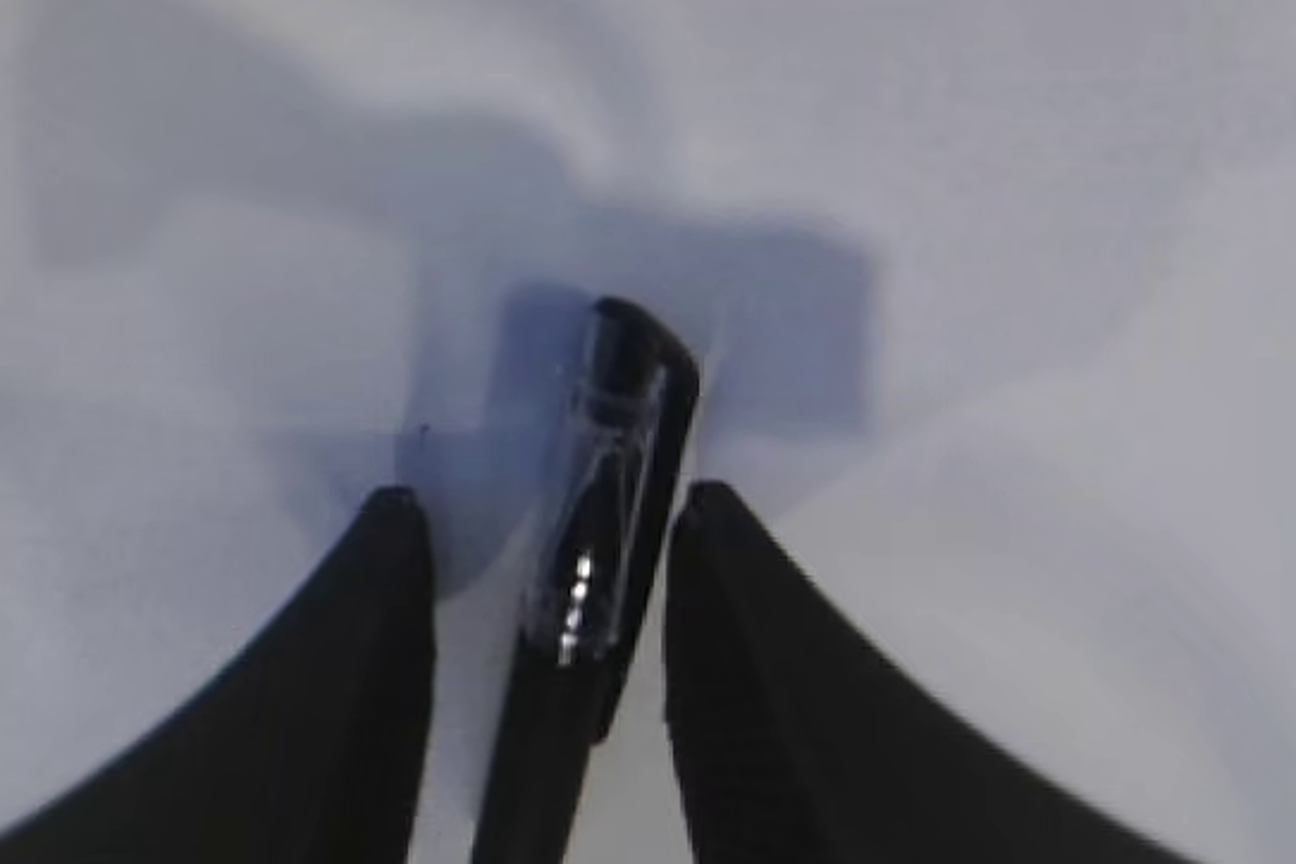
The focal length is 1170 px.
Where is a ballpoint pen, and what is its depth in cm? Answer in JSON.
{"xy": [638, 390], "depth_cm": 11.7}
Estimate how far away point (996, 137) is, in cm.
12.1
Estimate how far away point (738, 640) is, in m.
0.09
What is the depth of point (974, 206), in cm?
12.3
